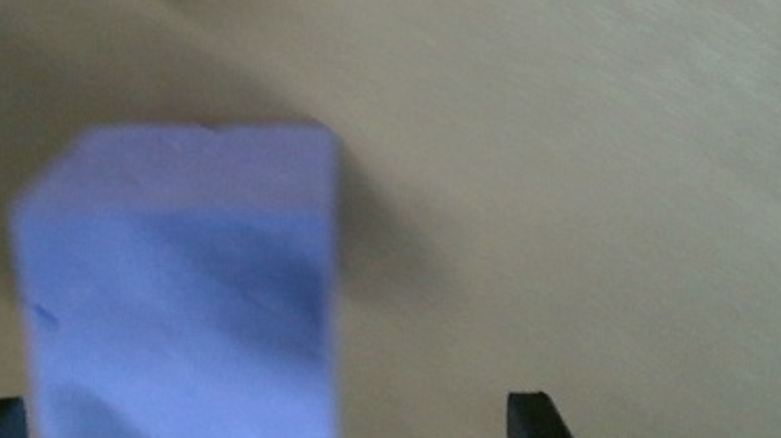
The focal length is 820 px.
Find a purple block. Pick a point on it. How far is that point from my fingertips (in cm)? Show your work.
Where the fingertips would meet: pixel (269, 407), depth: about 16.4 cm
Purple block: pixel (175, 245), depth: about 15.1 cm
Forward = object depth - fingertip depth = 15.1 - 16.4 = -1.3 cm
Right of the fingertips: about -1.6 cm
Down from the fingertips: about -3.5 cm
Straight-line distance = sqrt(forward^2 + right^2 + down^2) = sqrt((-1.3)^2 + (-1.6)^2 + (-3.5)^2) = 4.1 cm
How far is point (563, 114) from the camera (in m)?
0.206
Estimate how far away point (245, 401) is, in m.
0.159
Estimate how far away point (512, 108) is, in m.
0.206
